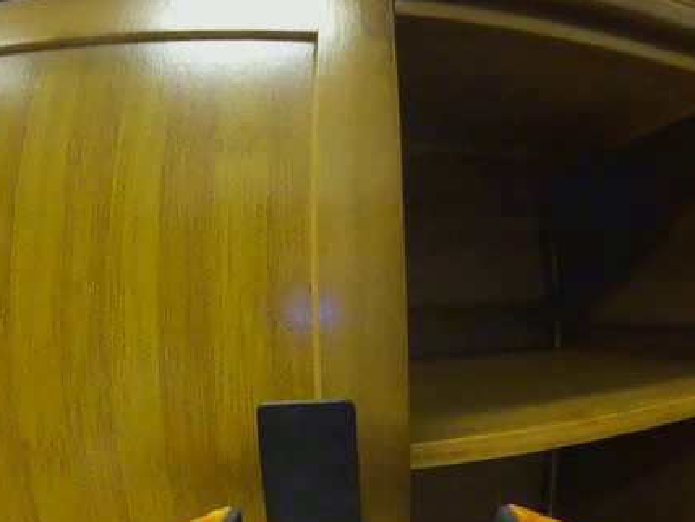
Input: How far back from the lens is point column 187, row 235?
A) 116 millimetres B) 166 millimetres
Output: B
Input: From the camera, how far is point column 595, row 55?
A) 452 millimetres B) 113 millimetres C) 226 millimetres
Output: C
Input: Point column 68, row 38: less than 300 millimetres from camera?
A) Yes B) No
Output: A
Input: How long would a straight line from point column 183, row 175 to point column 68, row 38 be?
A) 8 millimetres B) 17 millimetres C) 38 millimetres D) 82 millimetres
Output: D
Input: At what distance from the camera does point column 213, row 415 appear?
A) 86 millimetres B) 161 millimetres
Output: B
